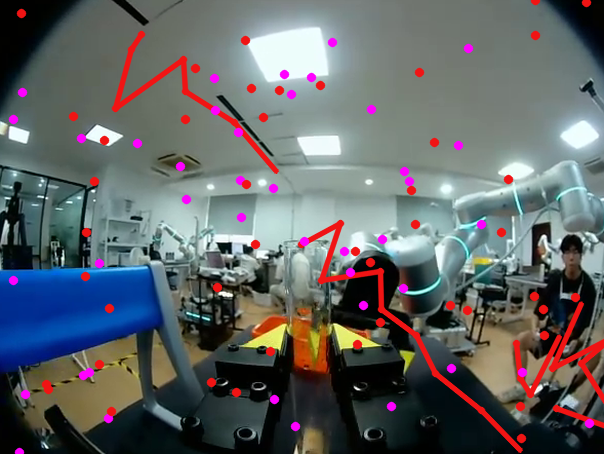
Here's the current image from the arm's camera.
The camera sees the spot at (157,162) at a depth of 3.5 m.
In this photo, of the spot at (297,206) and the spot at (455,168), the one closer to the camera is the spot at (455,168).
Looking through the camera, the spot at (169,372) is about 1.2 m away.
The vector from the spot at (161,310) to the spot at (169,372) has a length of 1.8 m.
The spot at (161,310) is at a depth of 0.2 m.
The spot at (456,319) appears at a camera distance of 1.8 m.
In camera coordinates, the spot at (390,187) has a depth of 4.6 m.
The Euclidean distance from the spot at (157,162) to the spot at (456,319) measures 5.3 m.
